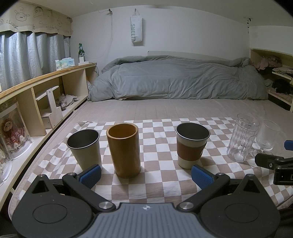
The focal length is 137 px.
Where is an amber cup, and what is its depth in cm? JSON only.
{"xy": [123, 150], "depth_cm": 27.7}
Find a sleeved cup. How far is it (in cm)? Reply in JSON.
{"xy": [192, 147], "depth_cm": 29.2}
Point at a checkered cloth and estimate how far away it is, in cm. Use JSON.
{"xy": [157, 185], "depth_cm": 30.1}
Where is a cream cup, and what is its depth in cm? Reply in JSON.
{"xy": [84, 149], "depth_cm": 26.8}
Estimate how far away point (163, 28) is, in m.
1.115
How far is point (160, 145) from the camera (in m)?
0.434
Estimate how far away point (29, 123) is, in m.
0.491
